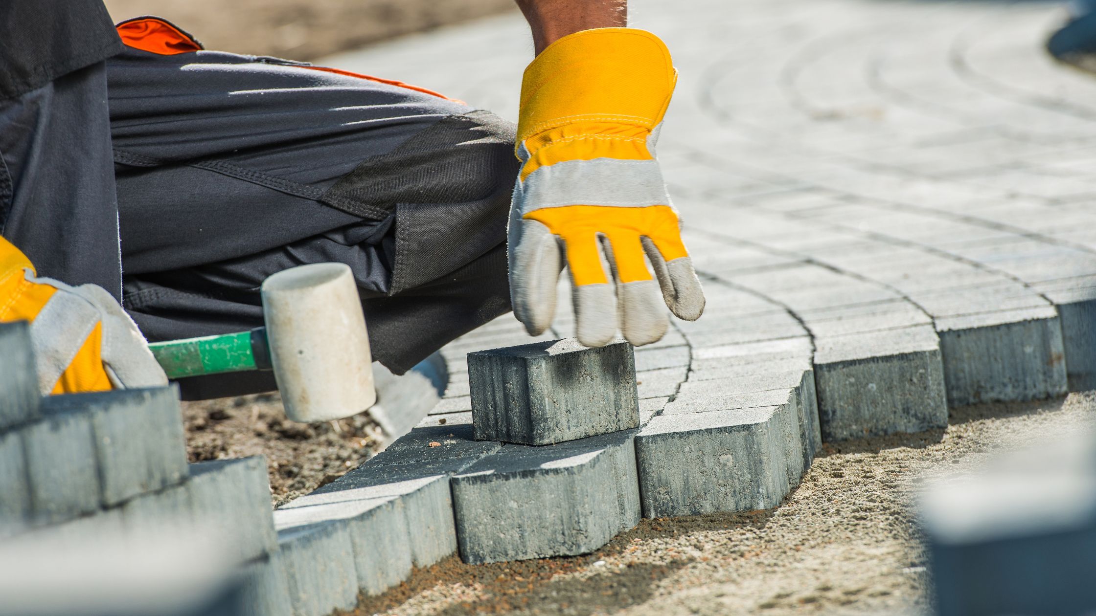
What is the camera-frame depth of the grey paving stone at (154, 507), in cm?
476.8
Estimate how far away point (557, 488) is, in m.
4.957
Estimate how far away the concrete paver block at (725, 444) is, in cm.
500.4
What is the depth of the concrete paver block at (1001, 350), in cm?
521.4
